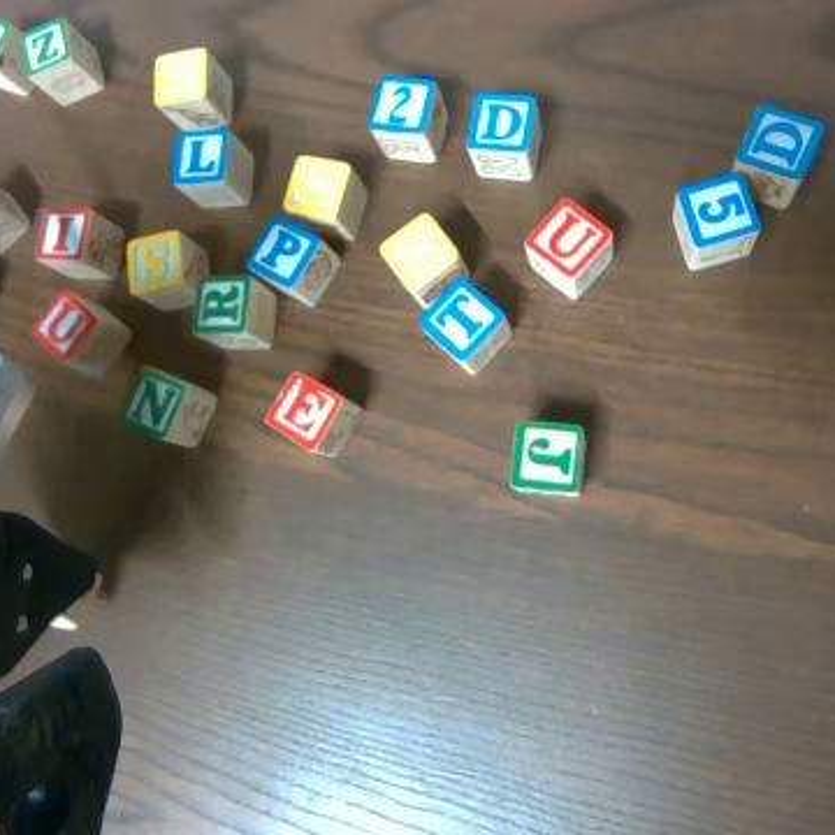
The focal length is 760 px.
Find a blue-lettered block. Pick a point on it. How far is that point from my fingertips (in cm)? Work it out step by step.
Where the fingertips would meet: at (468, 690), depth ≈ 9.5 cm
Blue-lettered block: at (295, 263), depth ≈ 36.9 cm
Ahead = object depth − fingertip depth = 36.9 − 9.5 = 27.4 cm
Right of the fingertips ≈ -8.5 cm
Down from the fingertips ≈ -10.9 cm
Straight-line distance = √(ahead² + right² + down²) = √(27.4² + (-8.5)² + (-10.9)²) = 30.7 cm
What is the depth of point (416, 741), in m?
0.349
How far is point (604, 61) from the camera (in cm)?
39.0
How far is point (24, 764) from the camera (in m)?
0.075
